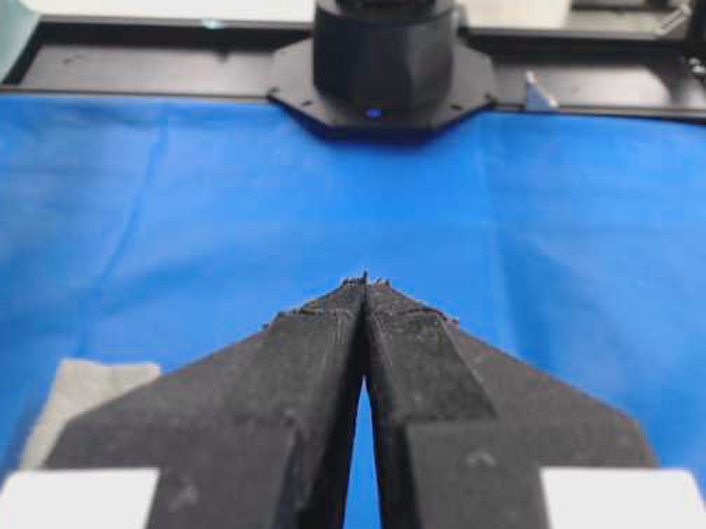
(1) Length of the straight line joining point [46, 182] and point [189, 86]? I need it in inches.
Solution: approximately 7.3 inches
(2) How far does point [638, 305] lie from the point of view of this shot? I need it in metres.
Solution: approximately 0.556 metres
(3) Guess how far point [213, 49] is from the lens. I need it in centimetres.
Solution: approximately 88.8 centimetres
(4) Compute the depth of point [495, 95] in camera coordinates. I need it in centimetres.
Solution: approximately 77.2 centimetres
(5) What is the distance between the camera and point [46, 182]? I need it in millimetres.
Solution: approximately 681 millimetres
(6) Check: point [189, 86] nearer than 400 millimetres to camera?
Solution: no
